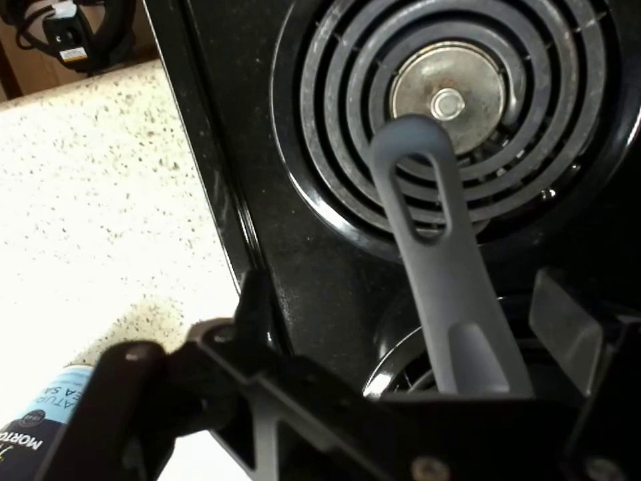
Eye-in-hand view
Operator: What's the camera's distance to the salt container located at (27, 427)? No need to be exact.
Robot: 14 inches
Operator: Distance of the handle located at (450, 280) from the lens? No need to be exact.
Robot: 7 inches
Operator: The point at (273, 111) or the point at (67, 353): which one is nearer the camera?
Robot: the point at (273, 111)
